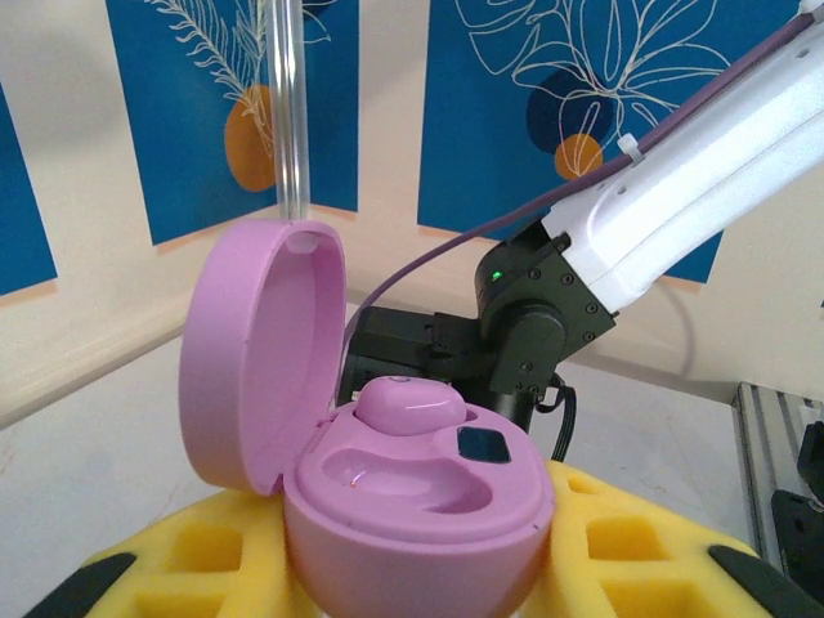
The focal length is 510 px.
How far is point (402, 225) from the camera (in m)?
0.81
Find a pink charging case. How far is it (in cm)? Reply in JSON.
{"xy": [390, 533], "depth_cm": 6.4}
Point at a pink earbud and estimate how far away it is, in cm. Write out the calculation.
Location: (399, 406)
Edge pixels: (357, 406), (465, 406)
Size in pixels = 465 − 357 = 108 px
Physical size ≈ 2.0 cm
Distance from the camera = focal length × physical size ÷ size in pixels = 510 × 2.0 ÷ 108 = 9.4 cm
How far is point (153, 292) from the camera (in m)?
0.68
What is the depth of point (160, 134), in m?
0.63
